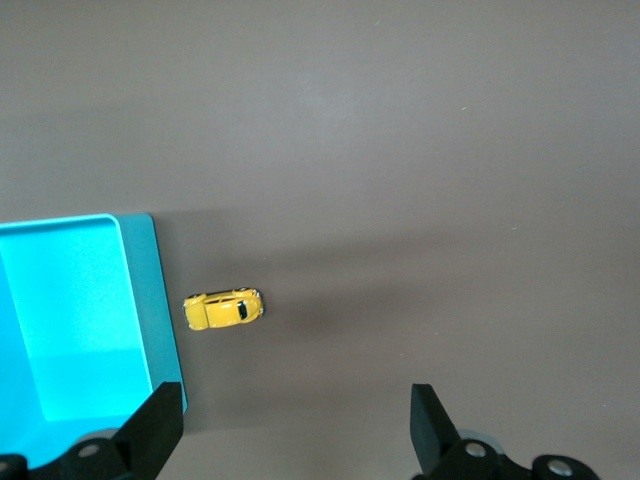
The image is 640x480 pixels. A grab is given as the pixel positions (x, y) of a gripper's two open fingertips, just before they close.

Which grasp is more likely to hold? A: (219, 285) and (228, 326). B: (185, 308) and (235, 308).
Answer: A

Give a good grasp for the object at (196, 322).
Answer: [[220, 279], [225, 331]]

